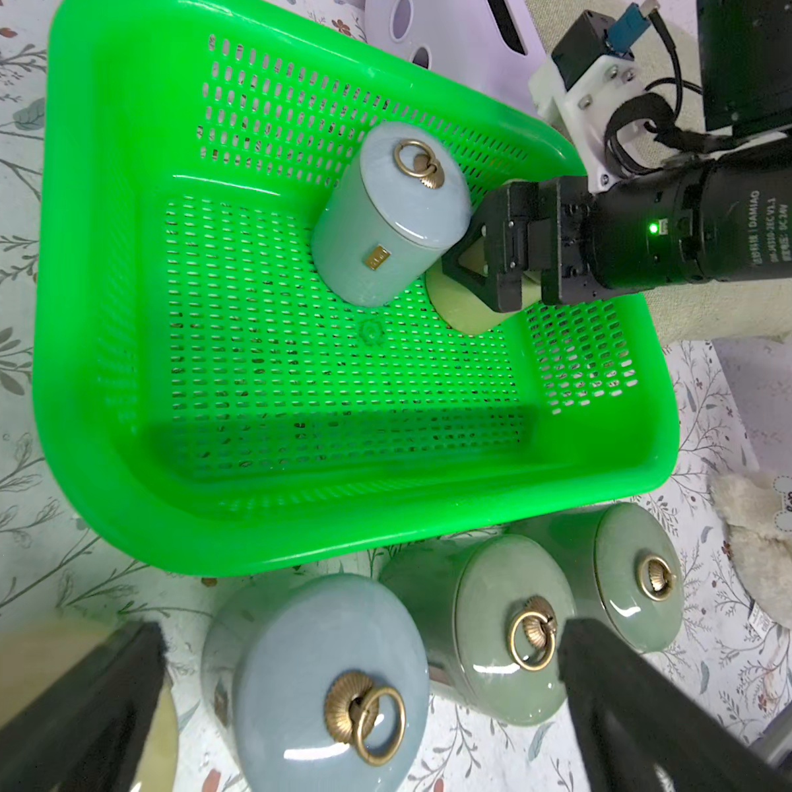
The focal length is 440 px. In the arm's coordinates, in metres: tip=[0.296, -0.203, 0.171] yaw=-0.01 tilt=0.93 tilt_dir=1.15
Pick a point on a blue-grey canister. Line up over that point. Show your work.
Blue-grey canister: pixel (388, 220)
Spot straight below the gripper: (266, 613)
Gap right in the image ≈ 0.053 m
Gap up in the image ≈ 0.188 m
Image right, in the arm's axes = (cos(yaw), sin(yaw)) = (cos(-0.01), sin(-0.01)) = (1.000, -0.010)
Image up, in the arm's axes = (-sin(yaw), cos(yaw)) = (0.010, 1.000)
Move = gap right × image right + gap up × image up = 0.053 × (1.000, -0.010) + 0.188 × (0.010, 1.000) = (0.055, 0.187) m
Target = tip + move = (0.296, -0.203) + (0.055, 0.187) = (0.351, -0.016) m
Distance to move = √(0.055² + 0.187²) = 0.195 m
Lined up before the move (within 0.02 m)? 0.195 ≥ 0.02, so no
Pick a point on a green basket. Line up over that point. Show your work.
Green basket: pixel (388, 534)
Spot straight below the gripper: (266, 613)
Gap right in the image ≈ 0.044 m
Gap up in the image ≈ 0.026 m
Image right, in the arm's axes = (cos(yaw), sin(yaw)) = (cos(-0.01), sin(-0.01)) = (1.000, -0.010)
Image up, in the arm's axes = (-sin(yaw), cos(yaw)) = (0.010, 1.000)
Move = gap right × image right + gap up × image up = 0.044 × (1.000, -0.010) + 0.026 × (0.010, 1.000) = (0.044, 0.026) m
Target = tip + move = (0.296, -0.203) + (0.044, 0.026) = (0.340, -0.177) m
Distance to move = √(0.044² + 0.026²) = 0.051 m
Lined up before the move (within 0.02 m)? 0.051 ≥ 0.02, so no
